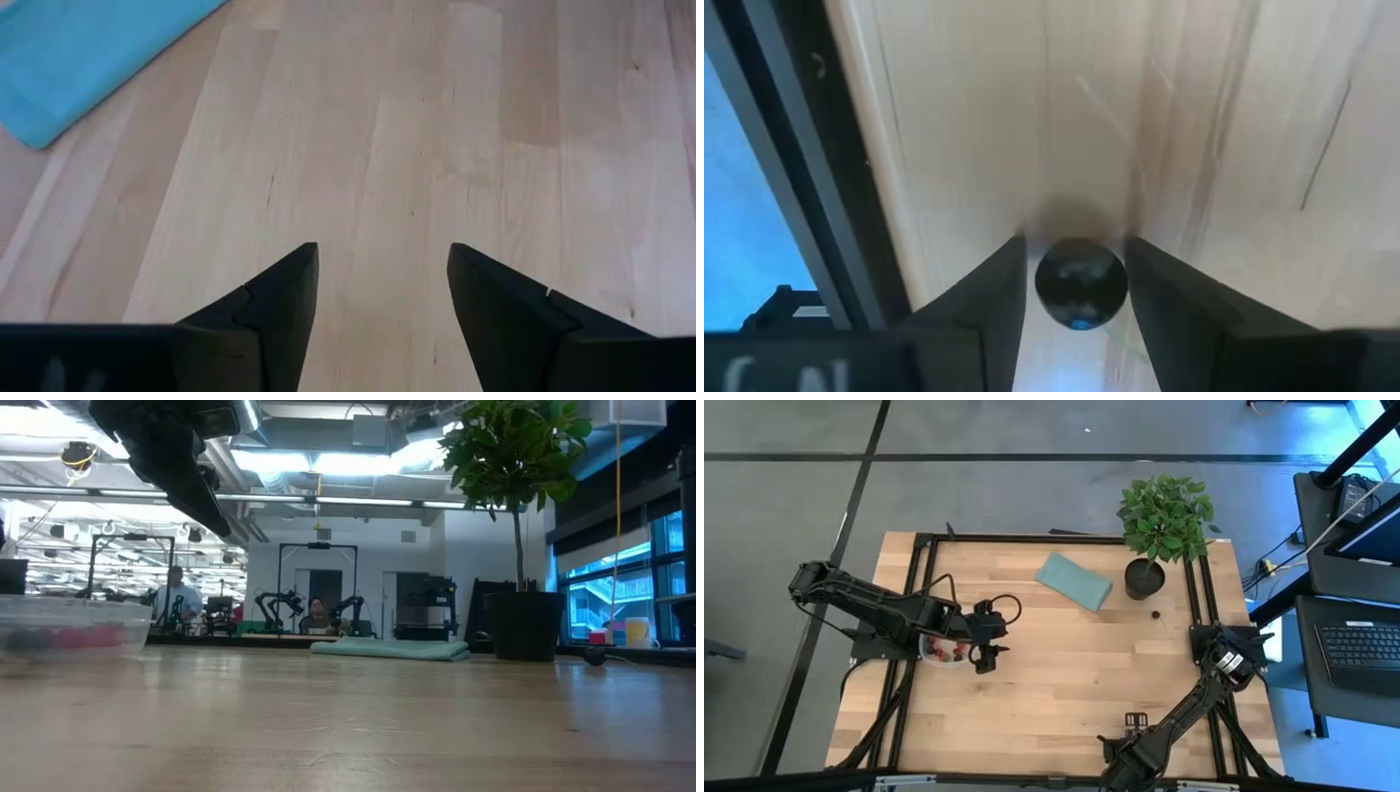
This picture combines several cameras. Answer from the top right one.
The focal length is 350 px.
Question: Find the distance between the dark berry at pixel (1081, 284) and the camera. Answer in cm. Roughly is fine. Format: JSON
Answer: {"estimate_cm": 9}

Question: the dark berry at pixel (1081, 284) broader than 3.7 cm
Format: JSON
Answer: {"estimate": false}

